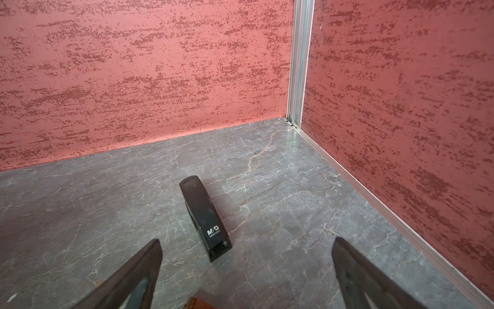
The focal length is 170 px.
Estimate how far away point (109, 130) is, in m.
0.425
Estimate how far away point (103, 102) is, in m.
0.391
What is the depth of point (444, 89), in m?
0.200
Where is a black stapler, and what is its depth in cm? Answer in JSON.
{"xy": [204, 216], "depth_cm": 20.8}
